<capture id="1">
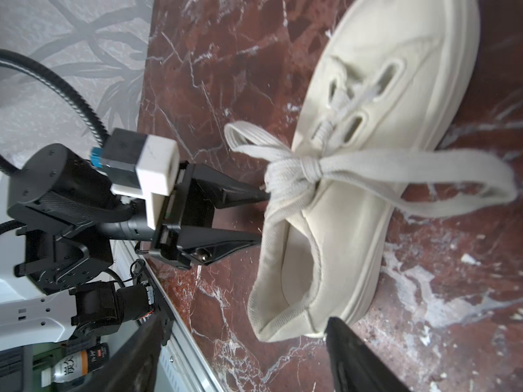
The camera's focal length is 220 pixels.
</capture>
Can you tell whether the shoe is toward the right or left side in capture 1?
Right.
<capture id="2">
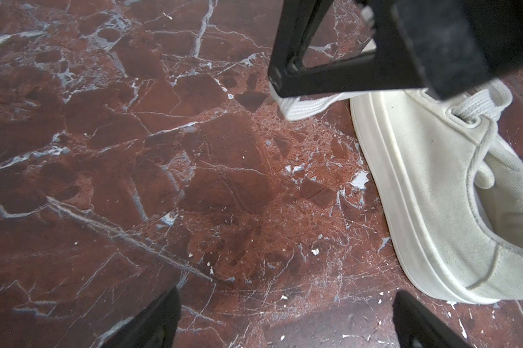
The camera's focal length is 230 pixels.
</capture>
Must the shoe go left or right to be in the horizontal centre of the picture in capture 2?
Left.
